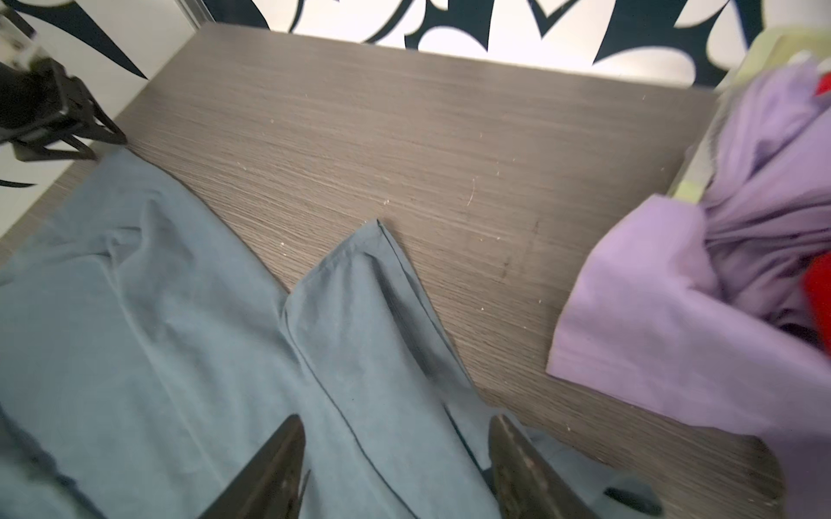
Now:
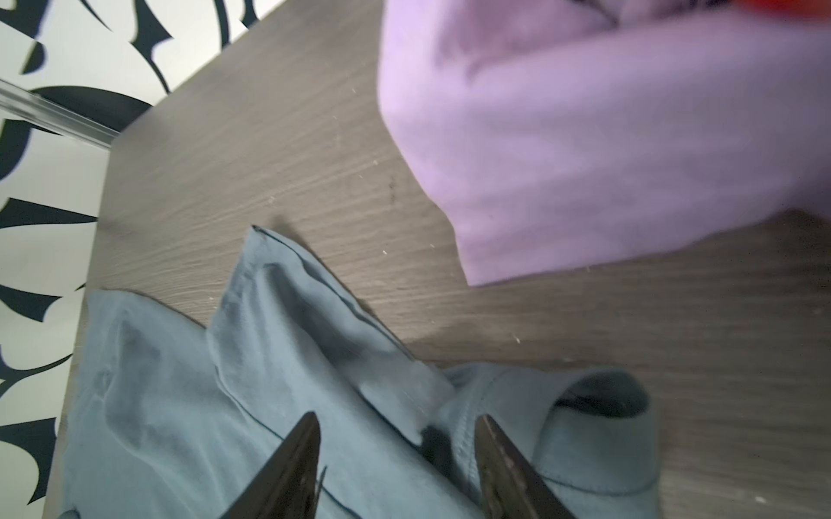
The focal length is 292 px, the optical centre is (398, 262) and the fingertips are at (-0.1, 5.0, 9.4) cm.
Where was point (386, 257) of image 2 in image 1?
[482, 313]
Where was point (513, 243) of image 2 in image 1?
[593, 364]
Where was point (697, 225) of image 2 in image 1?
[710, 418]
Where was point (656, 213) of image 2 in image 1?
[694, 400]
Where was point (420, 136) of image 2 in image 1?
[615, 284]
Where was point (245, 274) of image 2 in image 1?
[346, 251]
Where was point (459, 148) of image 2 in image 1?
[632, 306]
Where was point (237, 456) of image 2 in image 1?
[275, 401]
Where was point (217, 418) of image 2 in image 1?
[266, 358]
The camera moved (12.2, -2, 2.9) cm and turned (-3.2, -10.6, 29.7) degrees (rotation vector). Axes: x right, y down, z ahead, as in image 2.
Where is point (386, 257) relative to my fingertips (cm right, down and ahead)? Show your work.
Match in image 1: (482, 313)
Lens distortion: small
Corrected for the turn = (482, 313) rotated by (3.2, 10.6, -29.7) degrees = (553, 234)
Disparity in x = 553 - 386 = 167 px
Pixels from centre = 553 - 398 = 155 px
Depth = (focal length * move right - pixels from centre * move ahead) / disparity = (292 * 12.2 - 155 * 2.9) / 167 = (3562.4 - 449.5) / 167 = 3112.9 / 167 = 18.6 cm
Right of the camera = (x - centre x) * depth / focal length = (386 - 398) * 18.6 / 292 = -0.8 cm
Down from the camera = (y - centre y) * depth / focal length = (257 - 262) * 18.6 / 292 = -0.3 cm
From the fingertips = (right, down, depth) - fingertips = (-0.8, -0.3, 18.6) - (-0.1, 5.0, 9.4) = (-0.7, -5.3, 9.2) cm
Between the fingers? no
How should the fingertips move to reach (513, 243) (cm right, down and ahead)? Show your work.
Match in image 1: (593, 364)
Lens distortion: small
Corrected for the turn = (593, 364) rotated by (3.2, 10.6, -29.7) degrees = (706, 220)
Disparity in x = 706 - 513 = 193 px
Pixels from centre = 706 - 398 = 308 px
Depth = (focal length * move right - pixels from centre * move ahead) / disparity = (292 * 12.2 - 308 * 2.9) / 193 = (3562.4 - 893.2) / 193 = 2669.2 / 193 = 13.8 cm
Right of the camera = (x - centre x) * depth / focal length = (513 - 398) * 13.8 / 292 = 5.4 cm
Down from the camera = (y - centre y) * depth / focal length = (243 - 262) * 13.8 / 292 = -0.9 cm
From the fingertips = (right, down, depth) - fingertips = (5.4, -0.9, 13.8) - (-0.1, 5.0, 9.4) = (5.5, -5.9, 4.4) cm
Between the fingers? no
